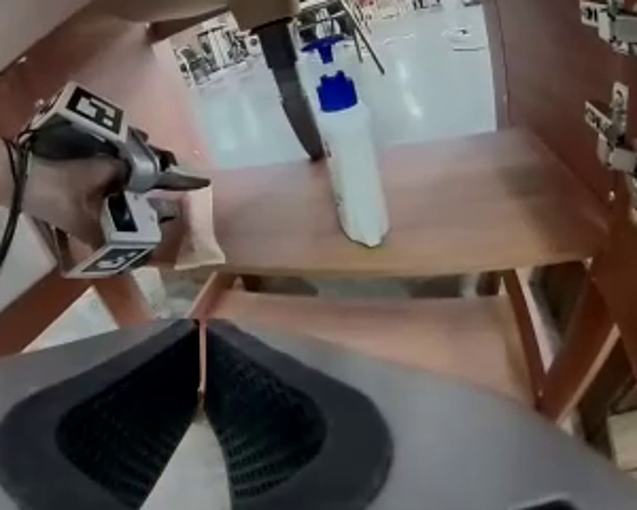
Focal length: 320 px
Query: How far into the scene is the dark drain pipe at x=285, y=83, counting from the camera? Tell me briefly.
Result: That's 0.337 metres.
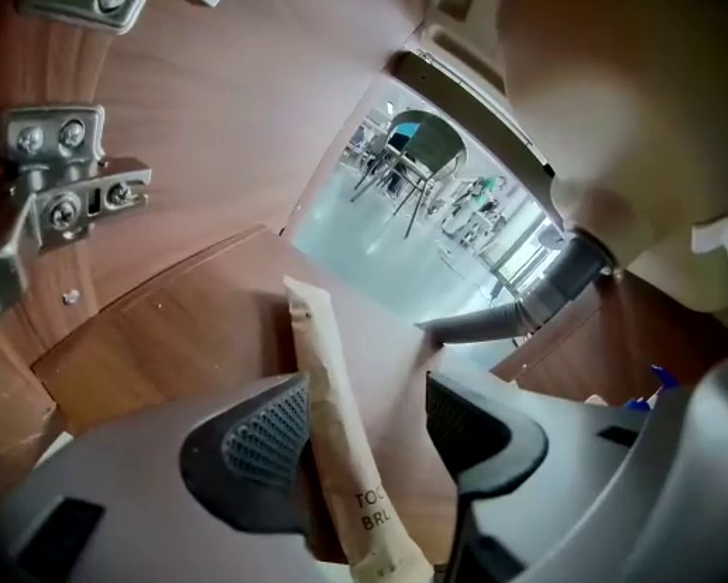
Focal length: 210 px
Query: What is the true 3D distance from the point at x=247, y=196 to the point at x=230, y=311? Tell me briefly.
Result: Estimated: 0.102 metres.
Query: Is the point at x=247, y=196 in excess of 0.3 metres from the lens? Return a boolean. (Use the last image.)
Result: false
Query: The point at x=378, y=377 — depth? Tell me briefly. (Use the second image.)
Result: The camera is 0.183 metres from the point at x=378, y=377.
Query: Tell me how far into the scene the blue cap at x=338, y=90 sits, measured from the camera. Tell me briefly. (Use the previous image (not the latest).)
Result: Estimated at 0.228 metres.
